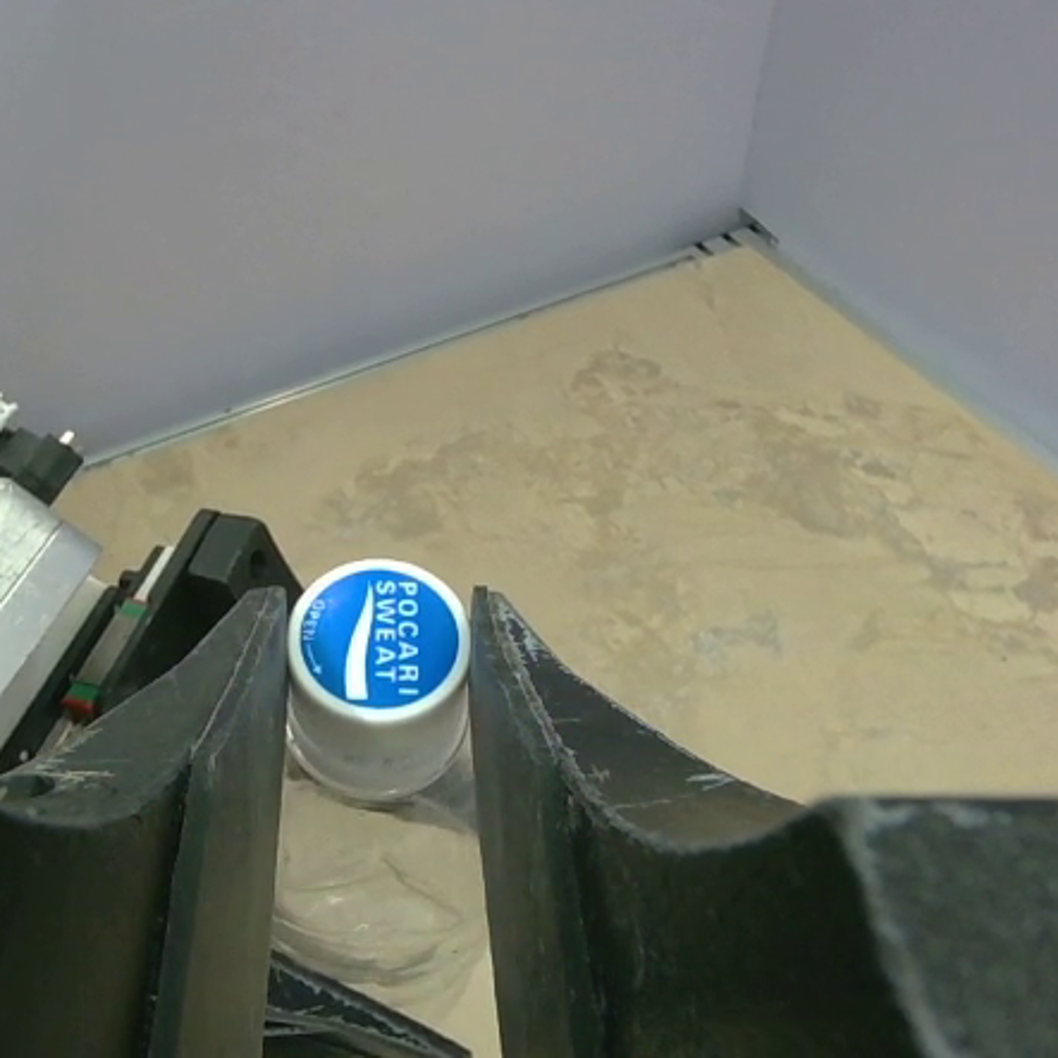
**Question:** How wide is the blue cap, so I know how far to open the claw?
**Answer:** 0.7 in

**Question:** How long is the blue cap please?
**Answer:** 1.4 in

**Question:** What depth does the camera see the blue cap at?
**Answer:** 5.3 in

